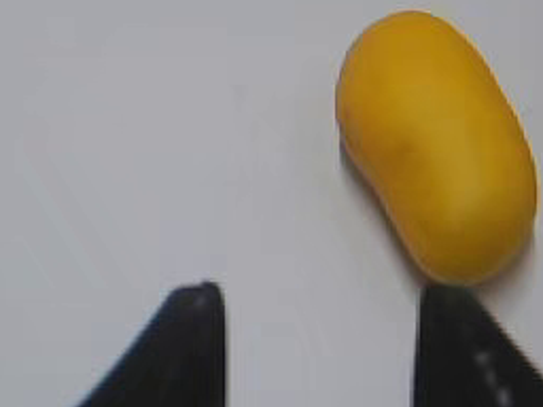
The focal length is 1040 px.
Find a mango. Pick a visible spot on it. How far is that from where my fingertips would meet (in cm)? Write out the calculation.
Where the fingertips would meet: at (319, 388), depth ≈ 12.0 cm
Mango: at (433, 134), depth ≈ 37.8 cm
Forward = object depth − fingertip depth = 37.8 − 12.0 = 25.8 cm
Right of the fingertips ≈ 4.7 cm
Down from the fingertips ≈ -1.6 cm
Distance = √(forward² + right² + down²) = √(25.8² + 4.7² + (-1.6)²) = 26.3 cm
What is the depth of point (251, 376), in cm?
37.1
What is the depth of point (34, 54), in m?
0.47
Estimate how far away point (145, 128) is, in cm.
44.5
